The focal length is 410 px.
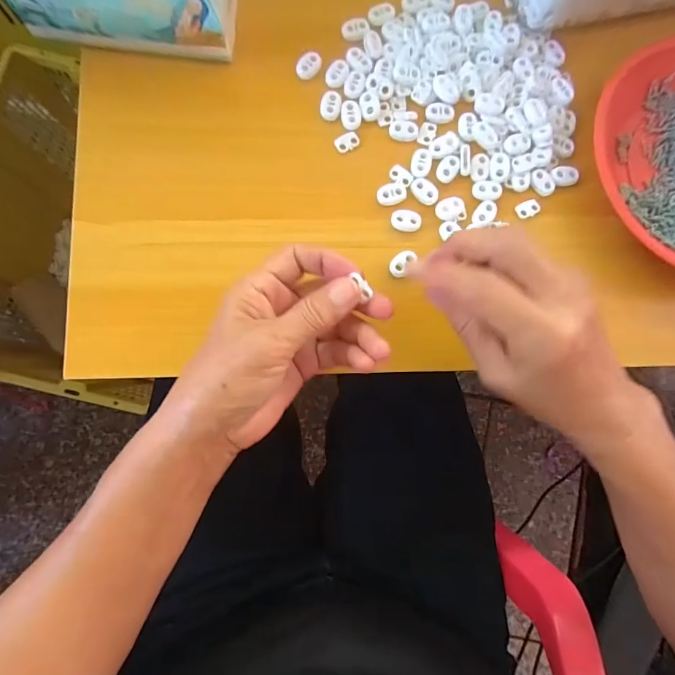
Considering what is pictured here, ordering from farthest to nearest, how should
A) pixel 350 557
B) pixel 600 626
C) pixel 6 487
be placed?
1. pixel 6 487
2. pixel 600 626
3. pixel 350 557

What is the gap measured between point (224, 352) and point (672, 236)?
0.34 metres

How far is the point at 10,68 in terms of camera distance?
0.60 meters

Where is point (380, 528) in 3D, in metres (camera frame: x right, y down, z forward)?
(0.042, 0.185, 0.393)

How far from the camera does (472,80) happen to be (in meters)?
0.32

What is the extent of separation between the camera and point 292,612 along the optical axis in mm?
338

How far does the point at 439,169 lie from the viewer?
0.31m

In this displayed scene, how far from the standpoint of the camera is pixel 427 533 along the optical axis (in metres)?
0.39

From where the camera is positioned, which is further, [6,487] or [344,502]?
[6,487]

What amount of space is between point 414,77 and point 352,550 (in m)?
0.41

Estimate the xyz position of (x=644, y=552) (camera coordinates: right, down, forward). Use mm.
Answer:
(200, 141, 265)

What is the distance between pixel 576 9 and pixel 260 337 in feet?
1.15

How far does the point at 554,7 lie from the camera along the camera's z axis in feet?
1.00

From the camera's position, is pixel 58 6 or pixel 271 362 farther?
pixel 58 6

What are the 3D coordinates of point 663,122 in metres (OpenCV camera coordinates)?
(0.265, -0.174, 0.331)

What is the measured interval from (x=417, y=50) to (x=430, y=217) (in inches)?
5.21

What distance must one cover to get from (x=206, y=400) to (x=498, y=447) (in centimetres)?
75.3

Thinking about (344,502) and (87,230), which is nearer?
(87,230)

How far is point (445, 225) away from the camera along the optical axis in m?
0.31

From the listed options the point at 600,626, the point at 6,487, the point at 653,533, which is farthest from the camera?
the point at 6,487

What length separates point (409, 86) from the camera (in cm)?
31.3

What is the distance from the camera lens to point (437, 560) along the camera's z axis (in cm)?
38.2

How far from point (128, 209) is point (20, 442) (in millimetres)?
686
